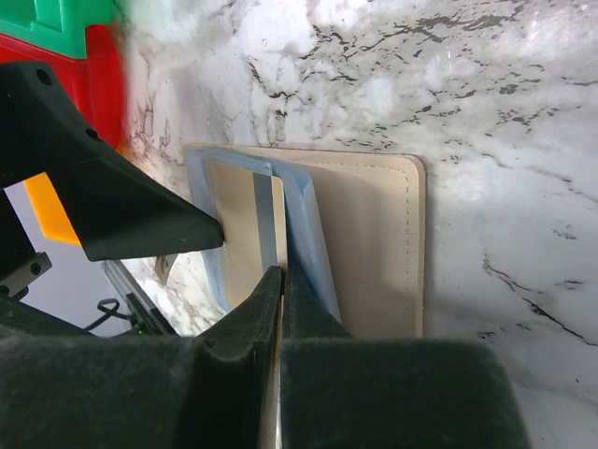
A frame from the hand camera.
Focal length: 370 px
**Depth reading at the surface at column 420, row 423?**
2.9 cm

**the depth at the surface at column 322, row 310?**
9.6 cm

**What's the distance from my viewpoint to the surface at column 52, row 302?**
65.4 cm

